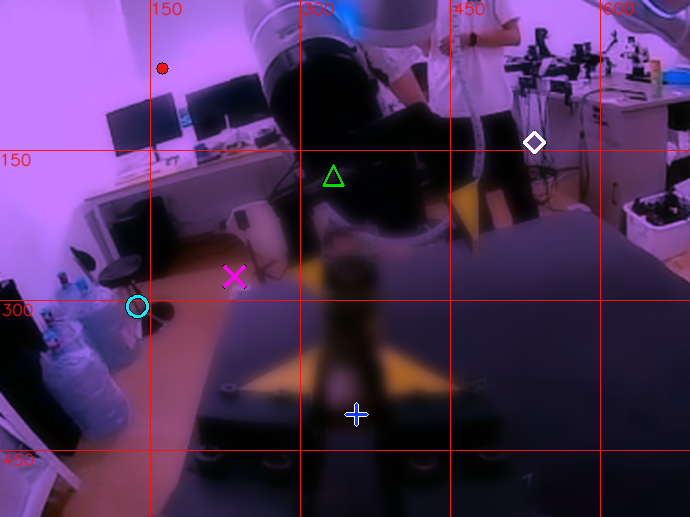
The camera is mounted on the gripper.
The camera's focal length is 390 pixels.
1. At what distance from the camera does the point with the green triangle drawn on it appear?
Estimated at 0.27 m.
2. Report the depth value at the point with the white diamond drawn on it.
2.35 m from the camera.
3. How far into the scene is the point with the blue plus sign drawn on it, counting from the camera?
0.10 m or so.
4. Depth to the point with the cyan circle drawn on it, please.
About 2.10 m from the camera.
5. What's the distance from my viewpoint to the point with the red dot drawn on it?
Roughly 2.51 m from the viewpoint.
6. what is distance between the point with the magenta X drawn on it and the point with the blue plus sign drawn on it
Just about 2.45 m.
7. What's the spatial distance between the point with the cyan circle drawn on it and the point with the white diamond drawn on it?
I get 2.80 m.
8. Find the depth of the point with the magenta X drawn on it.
Depth: 2.45 m.
